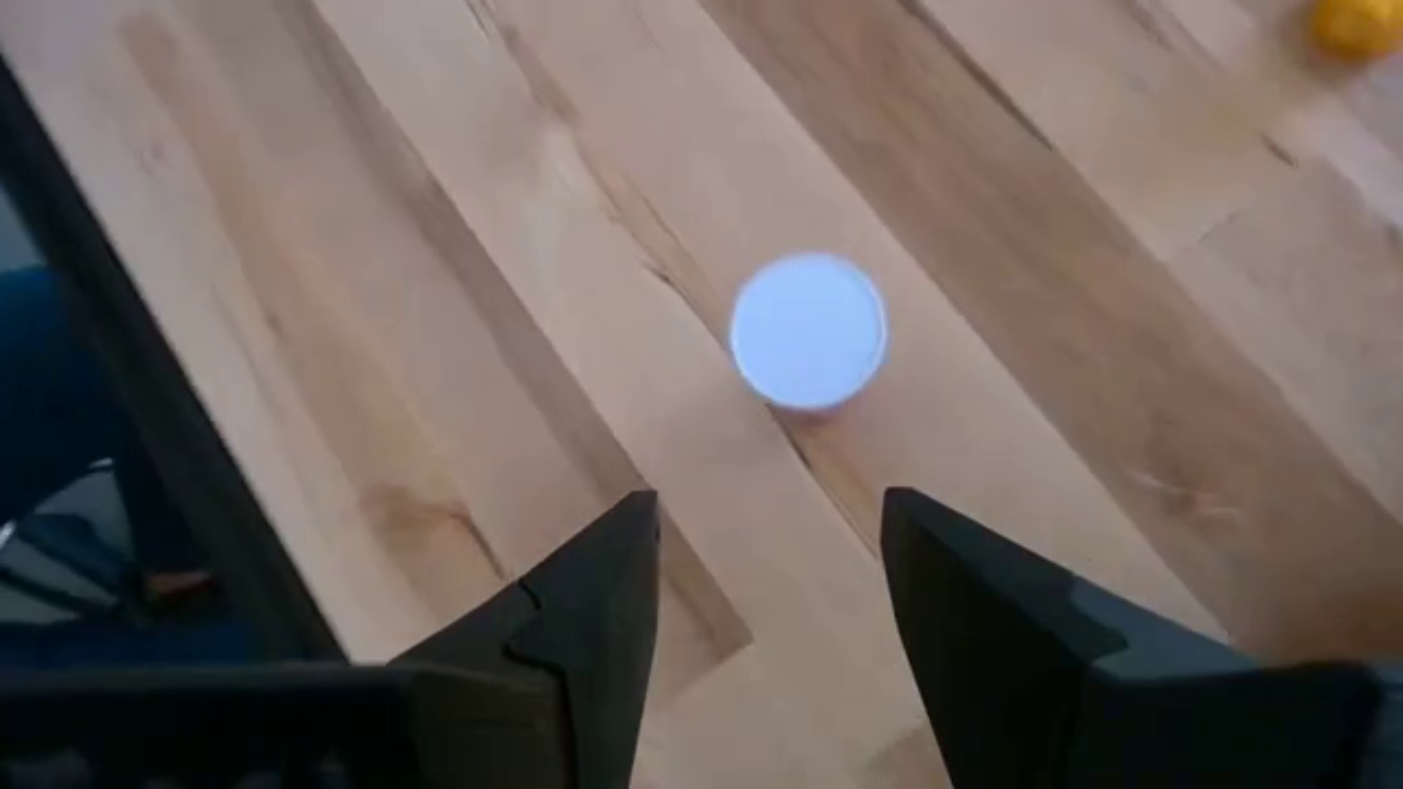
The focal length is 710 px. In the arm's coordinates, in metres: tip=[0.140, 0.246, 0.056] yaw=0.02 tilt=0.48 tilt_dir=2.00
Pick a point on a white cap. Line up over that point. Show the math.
White cap: at (812, 314)
Where the gripper would land: (813, 492)
Gap right in the image ≈ 0.005 m
Gap up in the image ≈ 0.033 m
Image right, in the arm's axes = (cos(yaw), sin(yaw)) = (cos(0.02), sin(0.02)) = (1.000, 0.020)
Image up, in the arm's axes = (-sin(yaw), cos(yaw)) = (-0.020, 1.000)
Move = gap right × image right + gap up × image up = 0.005 × (1.000, 0.020) + 0.033 × (-0.020, 1.000) = (0.004, 0.033) m
Goal = tip + move = (0.140, 0.246) + (0.004, 0.033) = (0.144, 0.279) m
Length of the move = √(0.004² + 0.033²) = 0.033 m
Lined up to begin with (within 0.02 m)? 0.033 ≥ 0.02, so no
